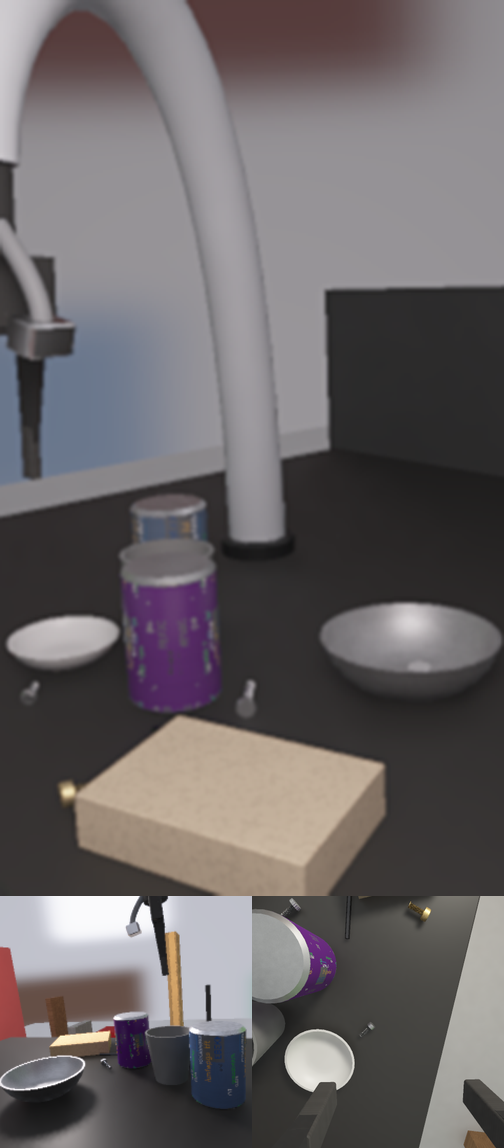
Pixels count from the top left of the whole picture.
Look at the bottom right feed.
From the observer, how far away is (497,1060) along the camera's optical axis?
3.927 feet

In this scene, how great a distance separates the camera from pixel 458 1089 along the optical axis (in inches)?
49.08

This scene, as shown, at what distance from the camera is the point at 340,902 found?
254 mm

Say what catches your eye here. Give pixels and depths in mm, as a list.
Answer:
- can (274,957): 165 mm
- bolt (367,1029): 284 mm
- bowl (319,1059): 300 mm

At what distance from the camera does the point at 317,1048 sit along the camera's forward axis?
296mm

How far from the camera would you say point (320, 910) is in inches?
10.09

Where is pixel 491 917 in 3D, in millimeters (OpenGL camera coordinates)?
(587, 536, -1009)

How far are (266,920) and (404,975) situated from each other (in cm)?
16.9

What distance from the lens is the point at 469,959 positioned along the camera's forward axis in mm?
1059

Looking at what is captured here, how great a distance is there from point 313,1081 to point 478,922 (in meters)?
1.117

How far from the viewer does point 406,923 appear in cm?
25.8

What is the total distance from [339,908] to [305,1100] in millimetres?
282

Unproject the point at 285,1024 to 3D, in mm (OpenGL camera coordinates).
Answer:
(-131, -4, -292)

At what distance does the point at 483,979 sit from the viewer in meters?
1.083
